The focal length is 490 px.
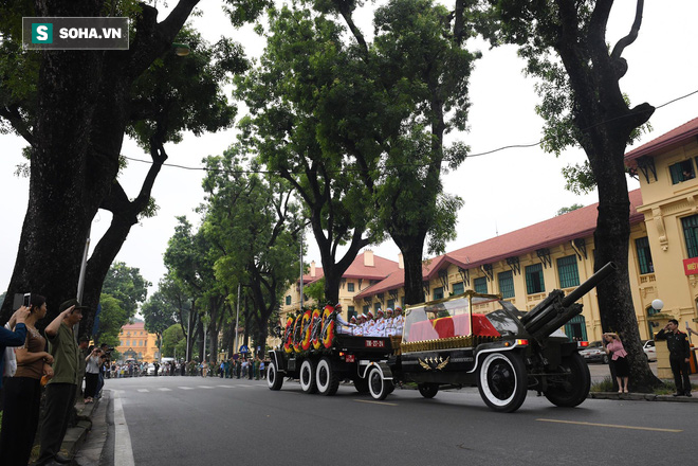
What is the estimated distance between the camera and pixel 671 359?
447 inches

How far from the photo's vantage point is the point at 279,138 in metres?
22.8

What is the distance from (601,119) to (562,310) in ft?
23.1

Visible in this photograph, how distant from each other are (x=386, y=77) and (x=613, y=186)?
926 cm

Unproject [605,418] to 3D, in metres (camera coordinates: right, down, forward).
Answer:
(3.90, 2.82, 7.52)

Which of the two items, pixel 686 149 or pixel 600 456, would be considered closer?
pixel 600 456

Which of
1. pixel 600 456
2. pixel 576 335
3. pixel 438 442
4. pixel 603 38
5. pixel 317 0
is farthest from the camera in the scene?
pixel 576 335

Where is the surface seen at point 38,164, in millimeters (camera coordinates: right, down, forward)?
(-4235, -931, 6750)

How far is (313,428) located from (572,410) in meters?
4.73

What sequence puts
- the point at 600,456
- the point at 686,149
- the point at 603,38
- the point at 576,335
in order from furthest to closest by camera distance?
the point at 576,335 → the point at 686,149 → the point at 603,38 → the point at 600,456

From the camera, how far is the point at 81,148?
23.1 feet

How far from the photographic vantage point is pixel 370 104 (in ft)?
58.2

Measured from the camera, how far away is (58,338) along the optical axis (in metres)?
5.86

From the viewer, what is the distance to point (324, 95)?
18344 millimetres

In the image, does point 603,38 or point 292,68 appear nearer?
point 603,38

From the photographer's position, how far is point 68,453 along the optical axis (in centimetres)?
589

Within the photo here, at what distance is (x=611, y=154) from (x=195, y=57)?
11895 mm

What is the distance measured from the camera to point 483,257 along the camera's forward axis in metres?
34.8

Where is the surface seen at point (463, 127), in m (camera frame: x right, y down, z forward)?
(4.66, -4.27, 20.08)

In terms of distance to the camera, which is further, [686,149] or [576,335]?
[576,335]

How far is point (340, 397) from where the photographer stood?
12930 mm

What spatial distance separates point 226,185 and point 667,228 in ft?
86.5

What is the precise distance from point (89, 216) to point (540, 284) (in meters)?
28.6
